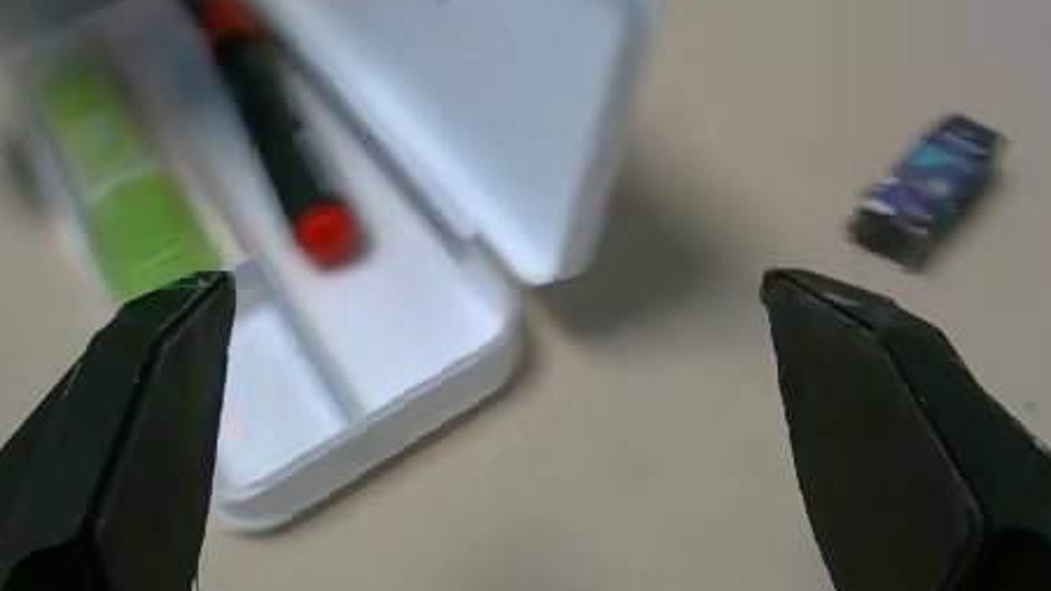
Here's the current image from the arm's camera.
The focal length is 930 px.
- required jaw opening for the tiny dark block (cm): 2.2
- the tiny dark block distance from lens (cm): 22.6
